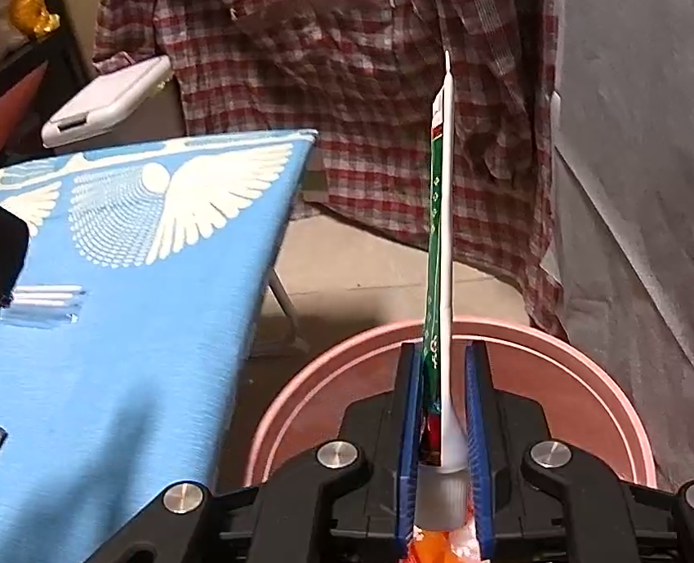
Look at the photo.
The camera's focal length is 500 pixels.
Between the surface at column 34, row 376 and the surface at column 77, row 453, what's closest to the camera? Return JSON. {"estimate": "surface at column 77, row 453"}
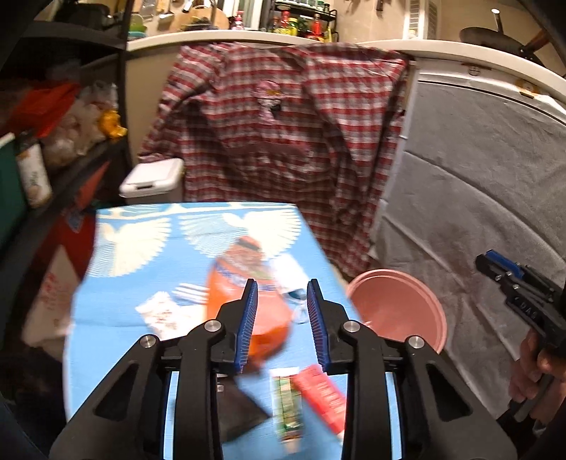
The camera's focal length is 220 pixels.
Between the surface at column 344, row 60 and the surface at column 451, row 333, what's closest to the camera? Return JSON. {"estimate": "surface at column 451, row 333"}
